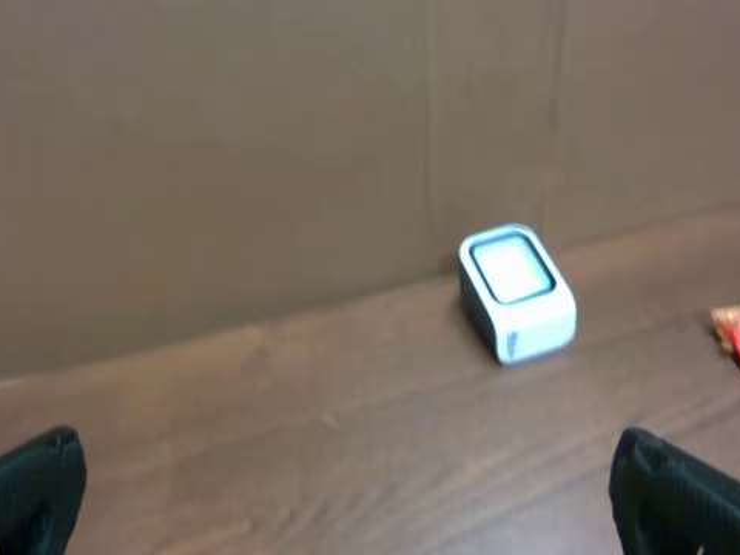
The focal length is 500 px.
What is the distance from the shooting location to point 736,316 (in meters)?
0.52

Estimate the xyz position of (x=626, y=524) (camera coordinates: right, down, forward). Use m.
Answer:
(0.044, 0.043, 0.088)

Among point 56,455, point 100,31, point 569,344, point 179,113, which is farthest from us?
point 569,344

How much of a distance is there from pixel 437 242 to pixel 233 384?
0.30 metres

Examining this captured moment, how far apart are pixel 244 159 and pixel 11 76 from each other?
0.729ft

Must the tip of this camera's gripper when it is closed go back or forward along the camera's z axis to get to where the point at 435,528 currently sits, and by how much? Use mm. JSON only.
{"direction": "forward", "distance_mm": 319}

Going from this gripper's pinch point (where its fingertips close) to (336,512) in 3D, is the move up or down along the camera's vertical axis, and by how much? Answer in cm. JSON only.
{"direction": "down", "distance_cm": 17.0}

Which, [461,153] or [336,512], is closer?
[336,512]

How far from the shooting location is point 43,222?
0.53 metres

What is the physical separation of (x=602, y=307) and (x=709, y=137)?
9.83 inches

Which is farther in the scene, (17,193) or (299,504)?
(17,193)

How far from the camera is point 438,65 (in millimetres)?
507

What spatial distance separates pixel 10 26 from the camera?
1.365 feet

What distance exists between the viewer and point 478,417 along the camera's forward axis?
491 mm

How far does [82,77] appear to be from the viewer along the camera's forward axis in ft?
1.48

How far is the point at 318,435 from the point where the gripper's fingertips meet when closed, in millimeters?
419

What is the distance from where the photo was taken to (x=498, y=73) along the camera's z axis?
1.717ft

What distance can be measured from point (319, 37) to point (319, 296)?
31.4 centimetres

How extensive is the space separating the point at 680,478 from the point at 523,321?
44.9 centimetres

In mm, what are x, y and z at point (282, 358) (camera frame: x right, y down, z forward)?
(-102, 94, 579)

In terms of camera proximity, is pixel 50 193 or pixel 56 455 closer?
pixel 56 455

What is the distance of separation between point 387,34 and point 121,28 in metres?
0.24

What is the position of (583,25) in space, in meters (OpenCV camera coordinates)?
(0.213, -0.253, 0.511)

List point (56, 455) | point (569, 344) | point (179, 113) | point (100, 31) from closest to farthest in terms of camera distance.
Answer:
1. point (56, 455)
2. point (100, 31)
3. point (179, 113)
4. point (569, 344)

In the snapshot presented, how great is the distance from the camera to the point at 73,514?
0.09 meters

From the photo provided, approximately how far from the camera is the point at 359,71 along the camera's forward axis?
49.6 cm

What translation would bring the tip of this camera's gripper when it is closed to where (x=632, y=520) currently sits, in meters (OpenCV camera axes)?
(0.051, 0.007, -0.009)
